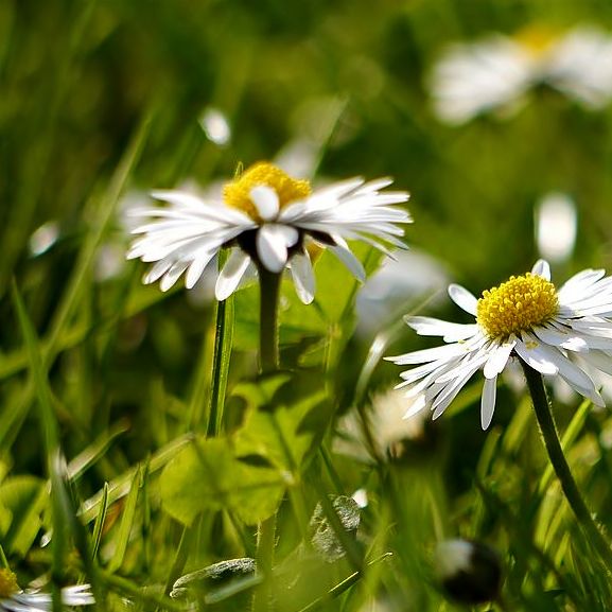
From where the picture was taken, the flower stem seen at [576, 494] is about 136 millimetres away.
The 3D distance between the yellow disc floret seen at [265, 179] and pixel [174, 252] comes to 12 millimetres.
Going straight from the flower stem seen at [576, 494] to the blurred flower head seen at [265, 228] covers 34 millimetres.
The z-distance from the camera to the blurred flower head seen at [265, 228] is 145 millimetres.
Between pixel [254, 443] and pixel [154, 331], the distance is 68 millimetres.
